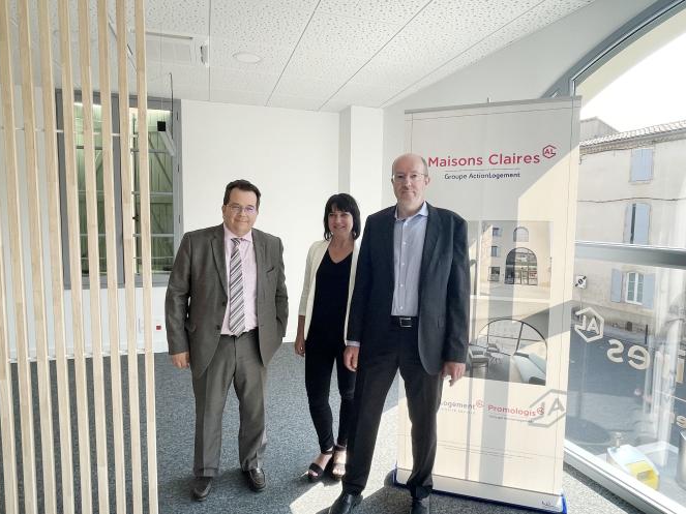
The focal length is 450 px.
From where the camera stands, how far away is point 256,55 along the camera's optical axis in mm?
3560

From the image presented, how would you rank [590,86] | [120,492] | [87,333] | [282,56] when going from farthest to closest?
1. [87,333]
2. [282,56]
3. [590,86]
4. [120,492]

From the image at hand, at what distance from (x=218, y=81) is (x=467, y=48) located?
232 centimetres

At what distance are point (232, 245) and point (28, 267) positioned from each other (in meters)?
3.50

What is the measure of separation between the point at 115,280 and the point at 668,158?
9.35ft

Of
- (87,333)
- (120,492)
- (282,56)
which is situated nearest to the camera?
(120,492)

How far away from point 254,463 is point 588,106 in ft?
9.94

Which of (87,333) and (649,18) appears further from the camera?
(87,333)

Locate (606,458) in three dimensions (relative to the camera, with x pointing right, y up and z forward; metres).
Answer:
(1.65, -1.26, 2.80)

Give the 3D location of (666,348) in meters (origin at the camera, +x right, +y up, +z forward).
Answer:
(1.78, -0.50, 2.46)

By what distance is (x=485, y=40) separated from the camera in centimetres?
319

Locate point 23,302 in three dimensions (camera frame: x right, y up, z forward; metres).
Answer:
(-1.25, -0.18, 1.75)

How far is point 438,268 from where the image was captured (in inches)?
81.0

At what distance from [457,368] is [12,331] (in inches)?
182

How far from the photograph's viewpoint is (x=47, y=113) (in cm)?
167

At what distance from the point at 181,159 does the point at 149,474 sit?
153 inches

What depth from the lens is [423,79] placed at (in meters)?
4.08

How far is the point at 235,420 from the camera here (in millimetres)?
3270

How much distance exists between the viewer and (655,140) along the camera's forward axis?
254 centimetres

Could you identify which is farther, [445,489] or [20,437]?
[20,437]

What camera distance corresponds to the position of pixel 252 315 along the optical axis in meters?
2.34

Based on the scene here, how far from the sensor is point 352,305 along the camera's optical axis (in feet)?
7.27

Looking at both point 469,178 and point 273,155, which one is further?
point 273,155
